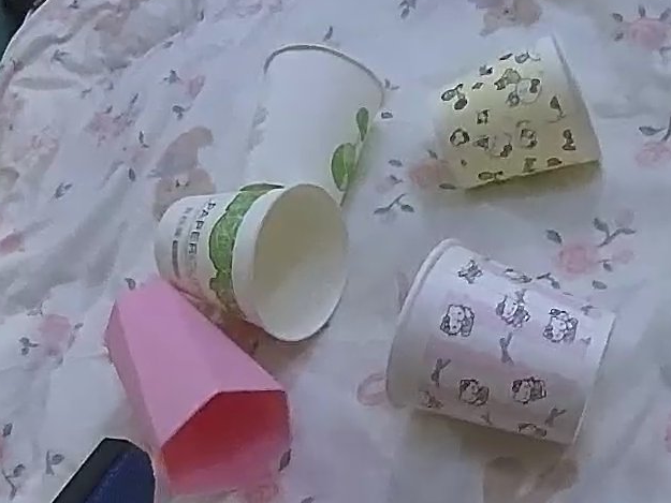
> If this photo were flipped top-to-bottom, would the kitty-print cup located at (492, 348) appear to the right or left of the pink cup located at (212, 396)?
Right.
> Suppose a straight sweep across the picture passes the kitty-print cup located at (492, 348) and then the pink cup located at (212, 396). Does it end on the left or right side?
Left.
